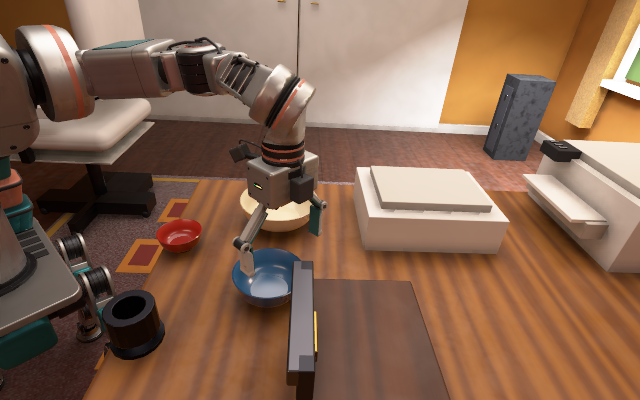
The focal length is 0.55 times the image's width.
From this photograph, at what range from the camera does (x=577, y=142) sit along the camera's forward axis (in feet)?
3.04

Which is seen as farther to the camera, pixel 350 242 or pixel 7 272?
pixel 7 272

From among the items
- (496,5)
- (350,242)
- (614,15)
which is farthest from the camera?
(496,5)

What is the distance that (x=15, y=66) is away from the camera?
2.284ft

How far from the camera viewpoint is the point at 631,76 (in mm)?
2683

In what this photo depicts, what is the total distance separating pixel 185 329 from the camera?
23.05 inches

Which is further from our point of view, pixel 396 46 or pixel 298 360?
pixel 396 46

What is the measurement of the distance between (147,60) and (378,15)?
9.425 ft

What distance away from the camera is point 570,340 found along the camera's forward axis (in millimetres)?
613

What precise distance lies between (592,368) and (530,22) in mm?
3566

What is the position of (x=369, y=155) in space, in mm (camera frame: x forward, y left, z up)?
(3134, -433, 389)

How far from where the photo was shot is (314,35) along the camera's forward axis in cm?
319.1

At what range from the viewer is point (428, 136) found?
3.62m

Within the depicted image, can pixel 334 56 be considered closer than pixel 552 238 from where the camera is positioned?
No

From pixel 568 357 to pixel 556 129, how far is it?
11.782 feet

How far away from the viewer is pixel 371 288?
0.52 metres

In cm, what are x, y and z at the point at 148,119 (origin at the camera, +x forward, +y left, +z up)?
(355.3, 170.1, 79.9)

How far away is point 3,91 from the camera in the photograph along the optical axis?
2.323ft

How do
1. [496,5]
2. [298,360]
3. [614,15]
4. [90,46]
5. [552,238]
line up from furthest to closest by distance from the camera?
1. [496,5]
2. [614,15]
3. [90,46]
4. [552,238]
5. [298,360]

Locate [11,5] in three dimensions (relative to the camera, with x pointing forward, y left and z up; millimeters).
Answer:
(3048, 2626, 1656)

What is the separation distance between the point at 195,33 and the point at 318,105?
4.145 feet

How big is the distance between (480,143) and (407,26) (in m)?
1.32

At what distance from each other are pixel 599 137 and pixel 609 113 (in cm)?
19.9
